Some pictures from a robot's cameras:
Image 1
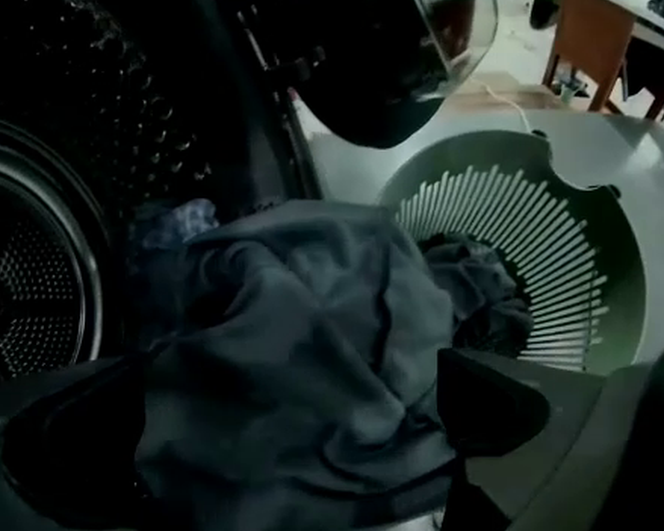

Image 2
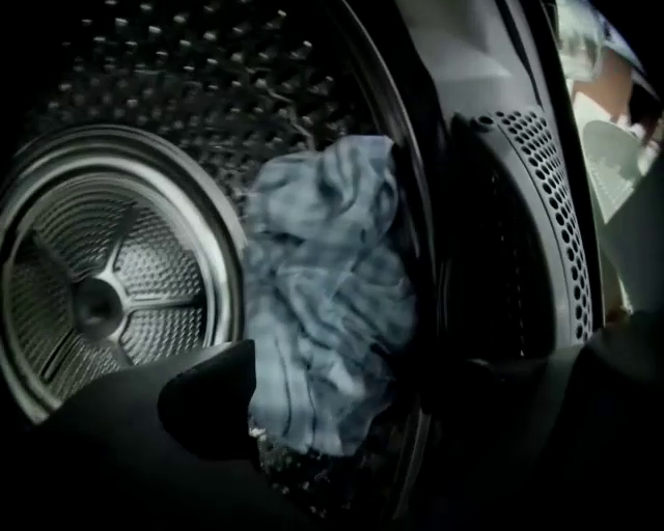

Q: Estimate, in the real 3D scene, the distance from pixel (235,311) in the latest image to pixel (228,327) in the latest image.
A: approx 34 millimeters
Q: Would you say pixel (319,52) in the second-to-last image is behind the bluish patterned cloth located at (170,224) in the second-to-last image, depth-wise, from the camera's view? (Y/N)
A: N
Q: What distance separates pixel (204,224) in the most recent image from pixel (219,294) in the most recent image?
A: Approximately 135 millimeters.
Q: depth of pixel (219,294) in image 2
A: 258 millimeters or so.
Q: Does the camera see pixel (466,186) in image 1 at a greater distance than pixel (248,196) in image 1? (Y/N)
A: Y
